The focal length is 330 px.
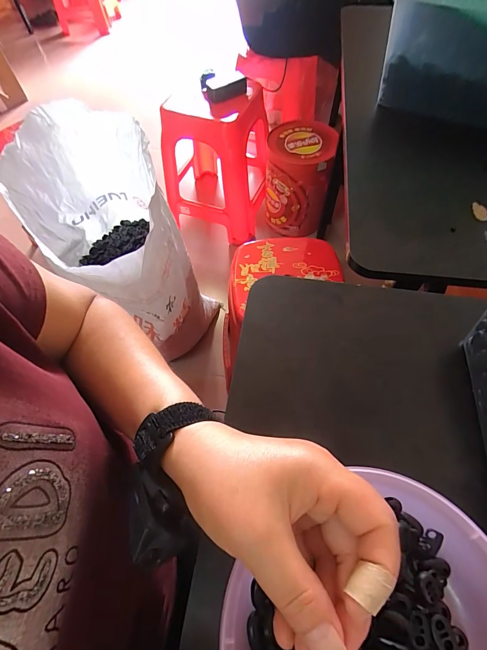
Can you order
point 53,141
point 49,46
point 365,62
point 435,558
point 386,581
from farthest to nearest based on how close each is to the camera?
point 49,46
point 365,62
point 53,141
point 435,558
point 386,581

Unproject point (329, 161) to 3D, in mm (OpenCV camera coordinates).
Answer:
(279, -530, 1073)

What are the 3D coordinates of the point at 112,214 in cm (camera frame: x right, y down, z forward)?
(-34.5, -28.9, 86.6)

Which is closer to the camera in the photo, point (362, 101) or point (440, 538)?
point (440, 538)

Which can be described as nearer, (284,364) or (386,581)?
(386,581)

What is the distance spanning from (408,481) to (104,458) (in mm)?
229

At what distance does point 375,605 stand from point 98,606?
0.249 metres

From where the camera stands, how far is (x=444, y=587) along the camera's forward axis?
0.782 ft

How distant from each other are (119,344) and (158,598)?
231mm

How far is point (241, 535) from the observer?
0.164m

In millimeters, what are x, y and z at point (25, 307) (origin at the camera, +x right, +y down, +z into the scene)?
(-158, -12, 240)

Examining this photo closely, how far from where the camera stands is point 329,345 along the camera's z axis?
1.126 feet

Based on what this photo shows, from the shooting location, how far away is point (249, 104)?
102.7cm

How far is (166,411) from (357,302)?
0.798 feet

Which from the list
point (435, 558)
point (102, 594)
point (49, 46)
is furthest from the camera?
point (49, 46)

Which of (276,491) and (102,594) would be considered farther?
(102,594)

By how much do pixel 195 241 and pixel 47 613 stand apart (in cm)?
126.8

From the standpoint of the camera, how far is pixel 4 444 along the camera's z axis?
0.182 meters

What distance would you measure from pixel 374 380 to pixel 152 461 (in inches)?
8.88

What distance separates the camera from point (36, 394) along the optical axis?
0.213 metres

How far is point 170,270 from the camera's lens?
63.1cm

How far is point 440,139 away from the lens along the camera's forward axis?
53.5 centimetres

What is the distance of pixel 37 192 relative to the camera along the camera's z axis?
63.3 cm
